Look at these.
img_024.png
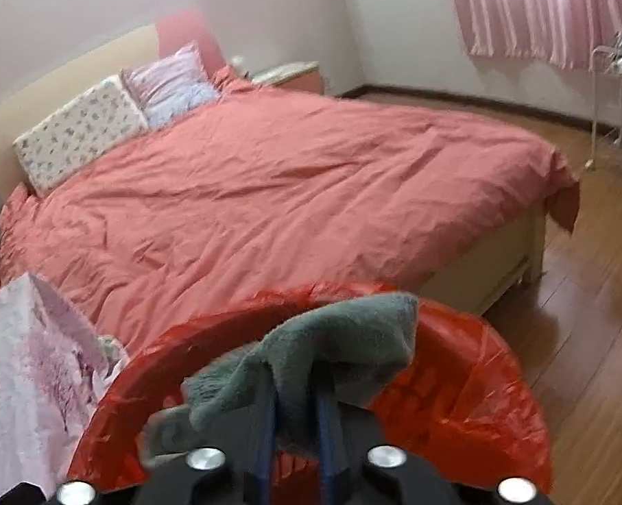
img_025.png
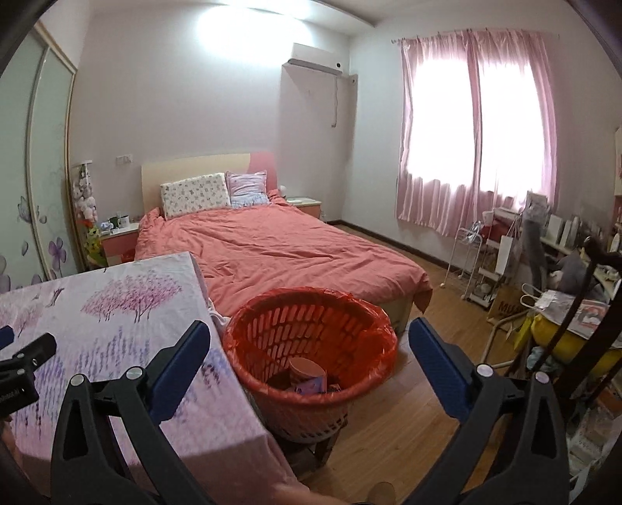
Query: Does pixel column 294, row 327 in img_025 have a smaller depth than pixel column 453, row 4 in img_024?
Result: Yes
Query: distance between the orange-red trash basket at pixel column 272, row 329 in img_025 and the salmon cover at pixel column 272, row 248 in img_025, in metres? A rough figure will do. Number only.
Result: 0.9
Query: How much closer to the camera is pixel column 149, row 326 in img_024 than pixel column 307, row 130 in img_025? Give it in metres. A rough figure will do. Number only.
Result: 2.0
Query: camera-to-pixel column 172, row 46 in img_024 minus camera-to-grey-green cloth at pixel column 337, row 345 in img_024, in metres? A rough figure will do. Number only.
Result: 2.0
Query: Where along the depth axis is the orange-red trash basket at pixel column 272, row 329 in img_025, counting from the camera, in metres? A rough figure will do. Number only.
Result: 0.5
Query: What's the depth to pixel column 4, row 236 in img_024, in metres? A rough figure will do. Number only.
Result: 1.5
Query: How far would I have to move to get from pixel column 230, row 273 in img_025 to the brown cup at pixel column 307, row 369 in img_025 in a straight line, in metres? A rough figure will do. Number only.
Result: 0.7
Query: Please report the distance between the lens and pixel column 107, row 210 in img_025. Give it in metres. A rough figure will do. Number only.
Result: 1.7
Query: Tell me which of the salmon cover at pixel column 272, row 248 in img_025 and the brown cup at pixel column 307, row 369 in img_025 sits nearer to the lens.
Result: brown cup
